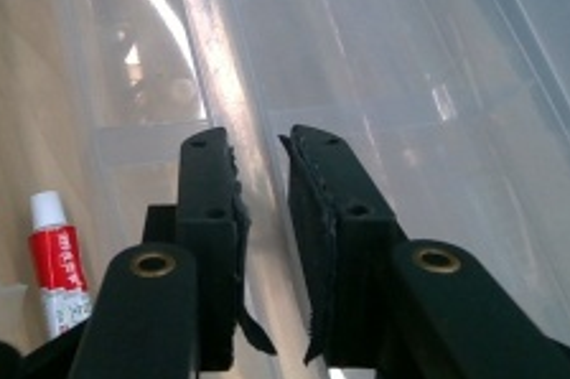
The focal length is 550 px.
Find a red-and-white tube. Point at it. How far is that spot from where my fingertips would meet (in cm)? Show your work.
Where the fingertips would meet: at (256, 177), depth ~ 11.2 cm
Red-and-white tube: at (57, 270), depth ~ 23.0 cm
Forward = object depth - fingertip depth = 23.0 - 11.2 = 11.8 cm
Right of the fingertips ~ -7.3 cm
Down from the fingertips ~ 4.8 cm
Straight-line distance = sqrt(forward**2 + right**2 + down**2) = sqrt(11.8**2 + (-7.3)**2 + 4.8**2) = 14.7 cm
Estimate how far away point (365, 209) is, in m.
0.08
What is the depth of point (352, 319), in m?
0.08
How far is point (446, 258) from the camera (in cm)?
7.2
